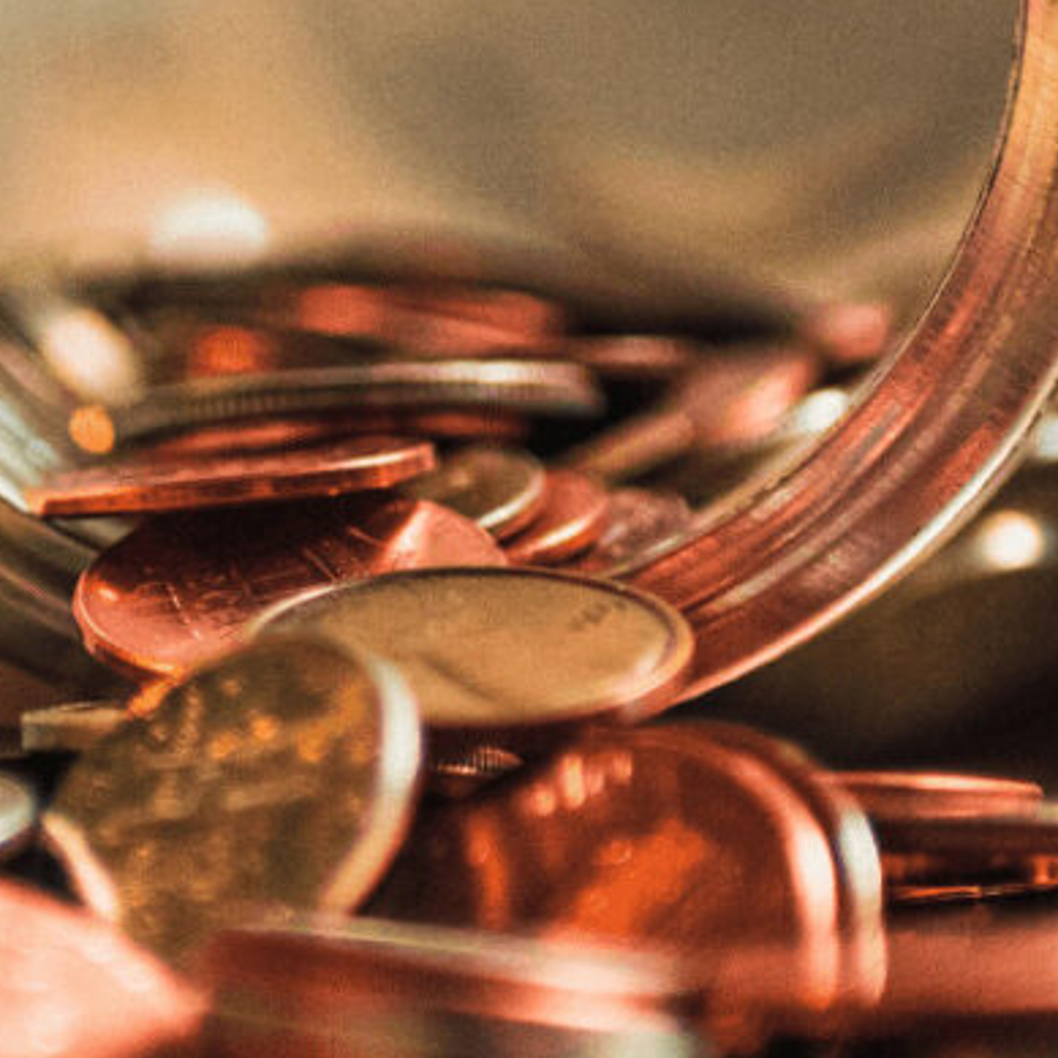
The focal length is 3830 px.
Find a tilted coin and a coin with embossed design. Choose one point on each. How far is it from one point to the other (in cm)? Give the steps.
Tilted coin: at (346, 393), depth ~ 17.2 cm
Coin with embossed design: at (254, 572), depth ~ 17.3 cm
Gap across the image ~ 0.9 cm
Depth gap = 17.3 - 17.2 = 0.1 cm
Total distance = sqrt(gap across the image**2 + depth gap**2) = sqrt(0.9**2 + 0.1**2) = 0.9 cm
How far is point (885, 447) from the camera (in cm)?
17.0
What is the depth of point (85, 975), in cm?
14.1
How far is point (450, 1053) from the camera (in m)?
0.13
